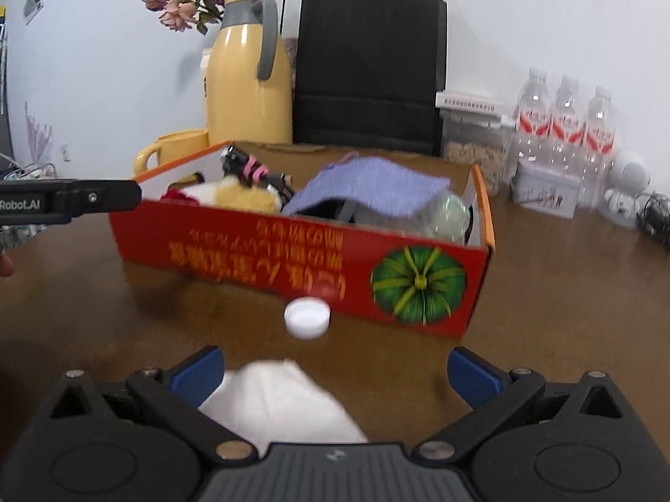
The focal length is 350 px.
Judging by the image, how wide do you think the white lid near <306, 315> is (cm)?
Looks like 3.0 centimeters.
How far do you reckon the box near <332, 260> is from the white lid near <306, 315> (cm)?
Around 4.0 centimeters, point to point.
Checking: how far is the white lid near <306, 315> from my camera right now (cm)?
22.4 centimeters from the camera.
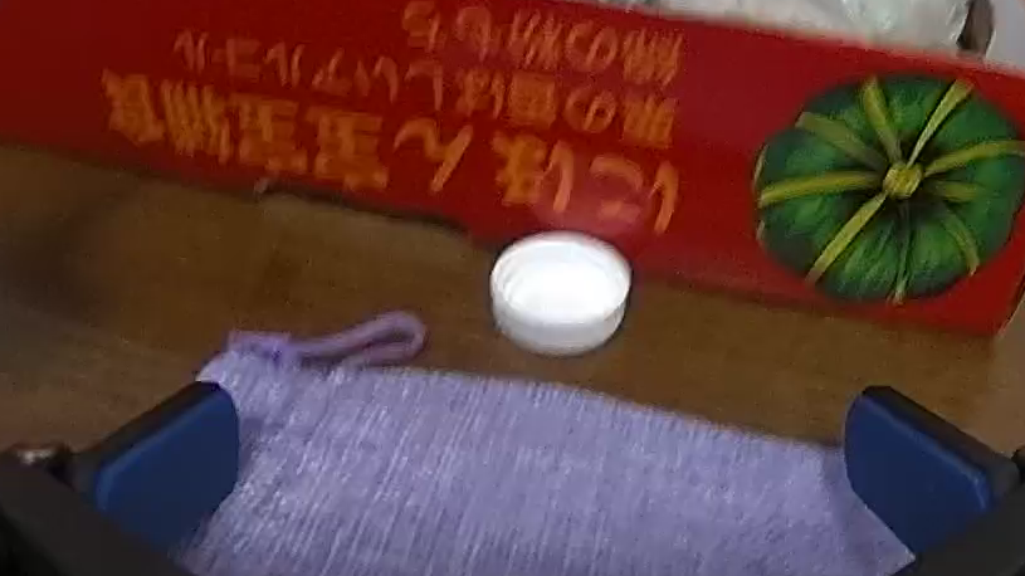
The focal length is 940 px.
Checking: how far is the white lid near <560, 288> from my camera right now (cm)?
20.2 centimeters from the camera.
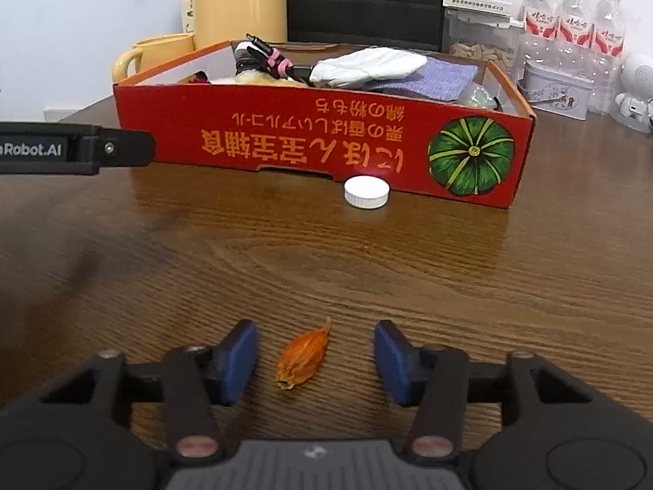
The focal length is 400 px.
Checking: how far is the white bottle cap near <365, 192> from my camera right now (cm)?
26.4 centimeters from the camera.
